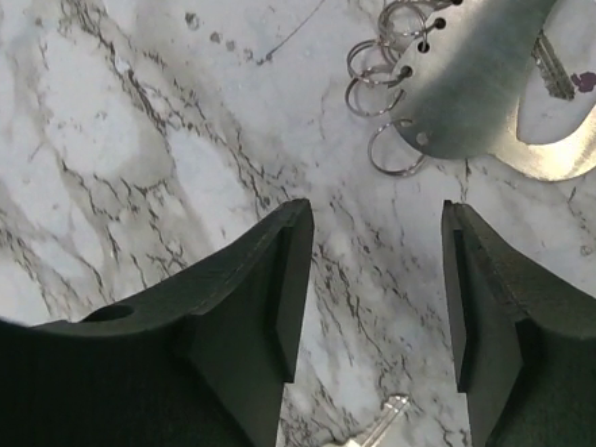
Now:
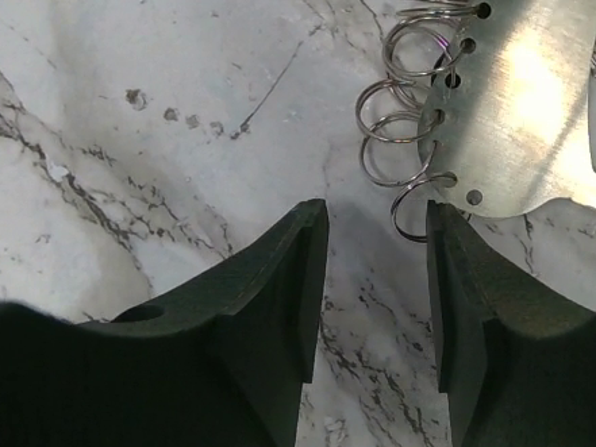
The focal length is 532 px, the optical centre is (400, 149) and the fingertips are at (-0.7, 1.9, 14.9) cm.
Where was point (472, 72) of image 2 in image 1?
[439, 44]
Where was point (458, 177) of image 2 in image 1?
[415, 123]
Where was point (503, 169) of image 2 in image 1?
[451, 124]
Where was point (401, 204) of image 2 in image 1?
[376, 141]
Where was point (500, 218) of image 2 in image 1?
[446, 161]
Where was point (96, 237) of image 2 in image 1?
[141, 121]
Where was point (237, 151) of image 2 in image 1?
[259, 74]
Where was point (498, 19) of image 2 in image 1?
[466, 8]
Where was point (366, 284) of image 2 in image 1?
[337, 194]
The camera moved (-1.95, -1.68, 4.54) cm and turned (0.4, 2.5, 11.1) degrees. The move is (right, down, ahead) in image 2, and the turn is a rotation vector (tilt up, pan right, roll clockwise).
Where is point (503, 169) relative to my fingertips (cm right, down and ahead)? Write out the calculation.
In image 1: (451, 124)
Lens distortion: small
Without the rotation = (451, 124) rotated by (-0.4, -2.5, -11.1) degrees = (422, 121)
Disparity in x = 422 - 503 = -81 px
Pixels from centre = 422 - 400 = 22 px
Depth = (focal length * move right - pixels from centre * move ahead) / disparity = (532 * (-1.95) - 22 * 4.54) / (-81) = (-1037.4 - 99.88) / (-81) = -1137.28 / (-81) = 14.0 cm
Right of the camera = (x - centre x) * depth / focal length = (503 - 400) * 14.0 / 532 = 2.7 cm
Down from the camera = (y - centre y) * depth / focal length = (169 - 149) * 14.0 / 532 = 0.5 cm
From the fingertips = (right, down, depth) - fingertips = (2.7, 0.5, 14.0) - (-0.7, 1.9, 14.9) = (3.4, -1.4, -0.9) cm
If I closed now, would that point be between the fingertips? maybe
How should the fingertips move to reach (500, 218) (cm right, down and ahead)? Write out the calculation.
In image 1: (446, 161)
Lens distortion: small
Without the rotation = (446, 161) rotated by (-0.4, -2.5, -11.1) degrees = (425, 158)
Disparity in x = 425 - 500 = -75 px
Pixels from centre = 425 - 400 = 25 px
Depth = (focal length * move right - pixels from centre * move ahead) / disparity = (532 * (-1.95) - 25 * 4.54) / (-75) = (-1037.4 - 113.5) / (-75) = -1150.9 / (-75) = 15.3 cm
Right of the camera = (x - centre x) * depth / focal length = (500 - 400) * 15.3 / 532 = 2.9 cm
Down from the camera = (y - centre y) * depth / focal length = (218 - 149) * 15.3 / 532 = 2.0 cm
From the fingertips = (right, down, depth) - fingertips = (2.9, 2.0, 15.3) - (-0.7, 1.9, 14.9) = (3.6, 0.1, 0.4) cm
If I closed now, would that point be between the fingertips? maybe
